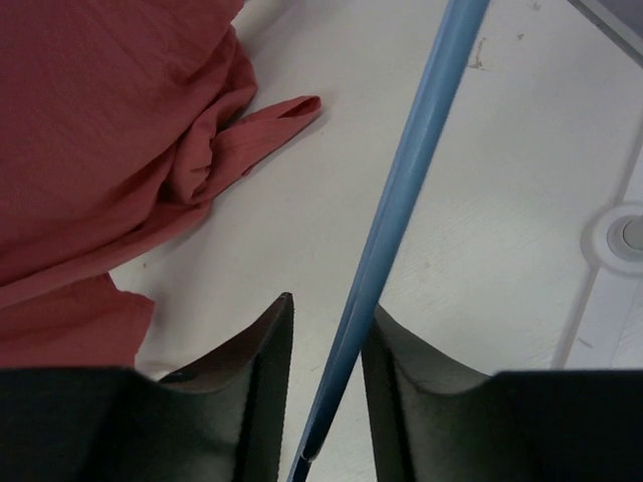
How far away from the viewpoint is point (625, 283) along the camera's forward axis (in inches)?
12.20

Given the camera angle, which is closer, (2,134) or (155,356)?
(2,134)

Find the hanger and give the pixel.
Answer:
(402, 201)

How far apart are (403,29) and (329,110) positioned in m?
0.116

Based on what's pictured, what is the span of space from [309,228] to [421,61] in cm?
20.8

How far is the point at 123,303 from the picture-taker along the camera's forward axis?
1.338ft

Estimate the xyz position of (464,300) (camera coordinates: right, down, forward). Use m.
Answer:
(0.123, 0.049, 0.360)

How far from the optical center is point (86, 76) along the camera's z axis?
0.284 m

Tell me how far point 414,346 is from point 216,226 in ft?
1.313

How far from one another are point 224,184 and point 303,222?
10.3 cm

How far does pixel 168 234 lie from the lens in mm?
398

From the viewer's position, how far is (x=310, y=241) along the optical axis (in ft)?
1.379

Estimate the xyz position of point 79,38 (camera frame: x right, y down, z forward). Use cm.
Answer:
(-17.3, -14.5, 27.0)

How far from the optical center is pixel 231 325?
43.8 centimetres

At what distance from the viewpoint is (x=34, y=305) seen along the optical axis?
32.3 centimetres

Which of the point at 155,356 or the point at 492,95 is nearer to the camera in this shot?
the point at 492,95

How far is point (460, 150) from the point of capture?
0.381 m

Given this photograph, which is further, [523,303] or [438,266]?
[438,266]
